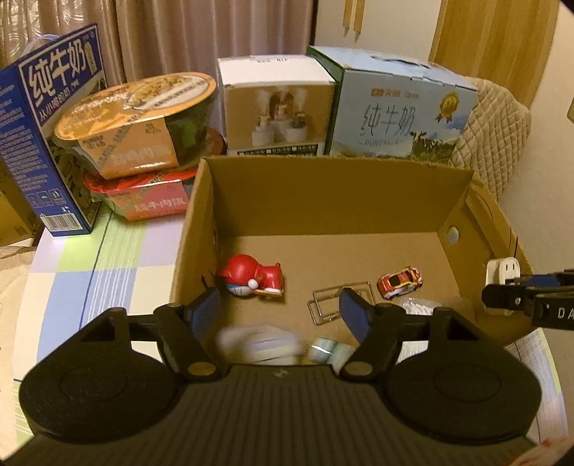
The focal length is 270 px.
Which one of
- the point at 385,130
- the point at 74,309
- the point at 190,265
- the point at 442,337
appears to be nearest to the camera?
the point at 442,337

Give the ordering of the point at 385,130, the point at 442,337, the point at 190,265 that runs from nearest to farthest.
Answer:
the point at 442,337, the point at 190,265, the point at 385,130

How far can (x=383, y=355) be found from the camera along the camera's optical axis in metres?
0.065

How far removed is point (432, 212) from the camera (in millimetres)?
334

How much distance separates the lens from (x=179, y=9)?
2.731ft

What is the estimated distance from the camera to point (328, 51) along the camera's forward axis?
0.311 meters

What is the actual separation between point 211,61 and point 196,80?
3.224 ft

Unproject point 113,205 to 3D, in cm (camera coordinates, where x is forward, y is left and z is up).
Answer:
(31.3, 22.7, 3.0)

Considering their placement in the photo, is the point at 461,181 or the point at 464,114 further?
the point at 464,114

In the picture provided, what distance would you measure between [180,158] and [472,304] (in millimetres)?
414

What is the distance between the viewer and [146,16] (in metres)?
0.768

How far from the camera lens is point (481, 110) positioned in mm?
456

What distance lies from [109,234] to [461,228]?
50.7 centimetres

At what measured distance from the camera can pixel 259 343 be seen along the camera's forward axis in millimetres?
255

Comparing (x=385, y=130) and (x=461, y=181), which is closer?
(x=461, y=181)

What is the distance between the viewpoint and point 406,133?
14.06 inches

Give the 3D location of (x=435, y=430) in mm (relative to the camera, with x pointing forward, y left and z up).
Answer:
(34, -31, -40)

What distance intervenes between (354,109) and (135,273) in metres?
0.351

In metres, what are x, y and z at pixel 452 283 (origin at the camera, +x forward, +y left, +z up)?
(0.318, -0.244, -0.080)

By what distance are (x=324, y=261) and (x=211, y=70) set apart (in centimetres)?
114.0

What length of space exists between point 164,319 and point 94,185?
292 mm

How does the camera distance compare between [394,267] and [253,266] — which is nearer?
[253,266]

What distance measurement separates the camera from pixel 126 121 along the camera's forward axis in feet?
0.720
